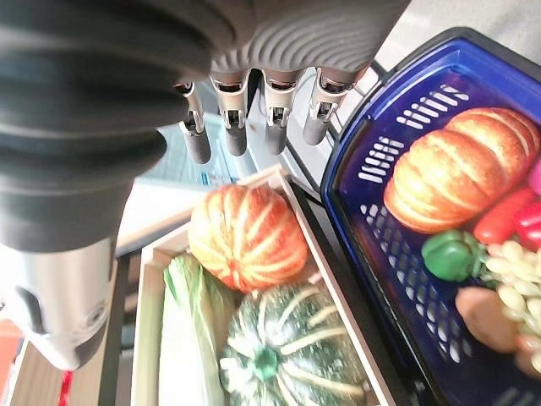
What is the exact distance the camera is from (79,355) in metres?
0.079

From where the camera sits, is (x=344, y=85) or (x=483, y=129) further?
(x=483, y=129)

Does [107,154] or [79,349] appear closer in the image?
[107,154]

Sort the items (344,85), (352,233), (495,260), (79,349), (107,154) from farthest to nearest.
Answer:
(352,233), (495,260), (344,85), (79,349), (107,154)

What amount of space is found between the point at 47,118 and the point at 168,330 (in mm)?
488

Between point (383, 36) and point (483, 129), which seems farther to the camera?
point (483, 129)

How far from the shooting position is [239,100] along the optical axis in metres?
0.138

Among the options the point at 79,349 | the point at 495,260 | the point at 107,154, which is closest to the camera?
the point at 107,154

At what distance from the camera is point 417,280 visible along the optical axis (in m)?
0.455

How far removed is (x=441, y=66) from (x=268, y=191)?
1.003 feet

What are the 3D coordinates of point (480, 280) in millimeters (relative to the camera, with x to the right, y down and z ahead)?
(352, 100, 428)

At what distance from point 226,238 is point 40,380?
0.340m

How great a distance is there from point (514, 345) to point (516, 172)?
0.243 m

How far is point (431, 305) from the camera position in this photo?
43.4 centimetres

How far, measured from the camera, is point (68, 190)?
0.055 metres

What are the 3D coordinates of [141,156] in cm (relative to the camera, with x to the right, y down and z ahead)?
(-2.8, -1.4, 6.3)

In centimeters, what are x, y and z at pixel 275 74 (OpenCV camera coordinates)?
(0.7, -5.8, 11.0)

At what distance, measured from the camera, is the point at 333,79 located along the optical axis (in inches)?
4.66

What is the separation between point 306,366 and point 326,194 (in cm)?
31.9

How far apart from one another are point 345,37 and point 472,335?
1.642 feet

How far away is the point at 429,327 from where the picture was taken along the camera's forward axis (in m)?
0.413

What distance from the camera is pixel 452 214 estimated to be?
16.61 inches

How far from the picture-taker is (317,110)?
0.148 m
